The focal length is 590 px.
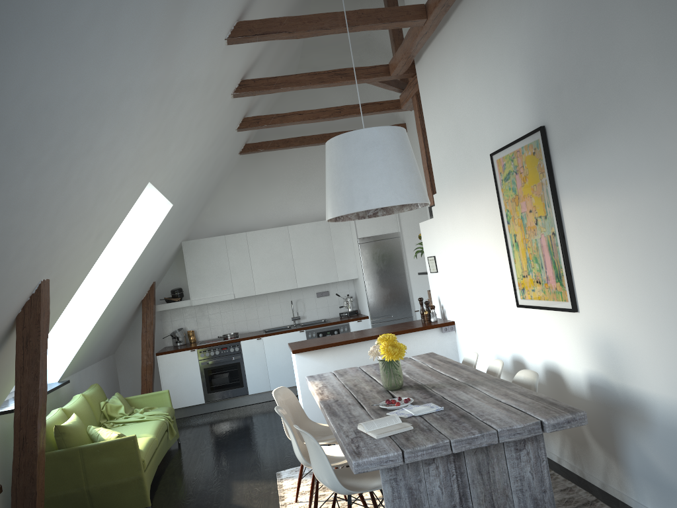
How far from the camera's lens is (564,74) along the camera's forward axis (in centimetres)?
339

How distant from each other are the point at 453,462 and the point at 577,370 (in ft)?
4.46

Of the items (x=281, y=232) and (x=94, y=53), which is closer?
(x=94, y=53)

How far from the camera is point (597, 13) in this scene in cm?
301

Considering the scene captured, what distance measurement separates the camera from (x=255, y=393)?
8003 mm

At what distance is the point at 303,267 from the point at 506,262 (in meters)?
4.25

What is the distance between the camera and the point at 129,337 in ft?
27.8

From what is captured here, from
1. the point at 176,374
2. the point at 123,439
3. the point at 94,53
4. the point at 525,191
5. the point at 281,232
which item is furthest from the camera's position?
the point at 281,232

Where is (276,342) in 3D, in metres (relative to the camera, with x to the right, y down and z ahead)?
(-0.86, 1.22, 8.03)

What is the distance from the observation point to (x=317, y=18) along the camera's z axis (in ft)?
15.0

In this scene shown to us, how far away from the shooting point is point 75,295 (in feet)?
19.9

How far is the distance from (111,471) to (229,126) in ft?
12.5

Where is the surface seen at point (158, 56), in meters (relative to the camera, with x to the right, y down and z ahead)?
(-1.05, -1.15, 3.42)

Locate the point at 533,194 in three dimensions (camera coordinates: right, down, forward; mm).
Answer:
(1299, -399, 3912)

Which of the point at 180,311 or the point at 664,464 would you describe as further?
the point at 180,311

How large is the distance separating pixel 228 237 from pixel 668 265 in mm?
6323

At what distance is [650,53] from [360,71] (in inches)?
142

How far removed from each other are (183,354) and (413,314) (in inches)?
126

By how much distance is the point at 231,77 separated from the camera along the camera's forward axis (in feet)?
17.5

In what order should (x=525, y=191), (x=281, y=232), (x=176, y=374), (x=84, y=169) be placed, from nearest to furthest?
(x=84, y=169) < (x=525, y=191) < (x=176, y=374) < (x=281, y=232)

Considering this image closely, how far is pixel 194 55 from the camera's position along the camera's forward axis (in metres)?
4.01

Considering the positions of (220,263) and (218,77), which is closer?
(218,77)

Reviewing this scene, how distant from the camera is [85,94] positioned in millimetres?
2833
